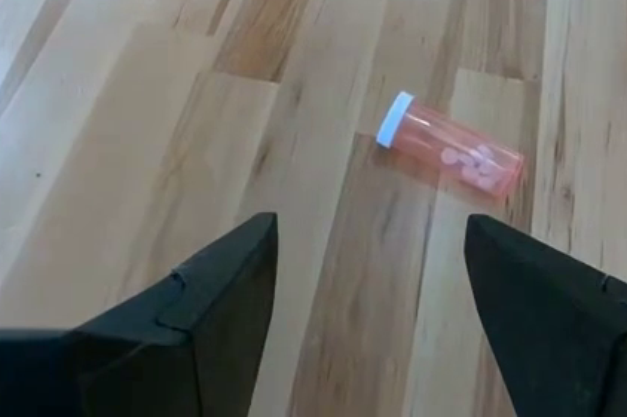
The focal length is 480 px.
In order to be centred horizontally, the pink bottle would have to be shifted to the left.
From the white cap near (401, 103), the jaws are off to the left as seen in the photo.
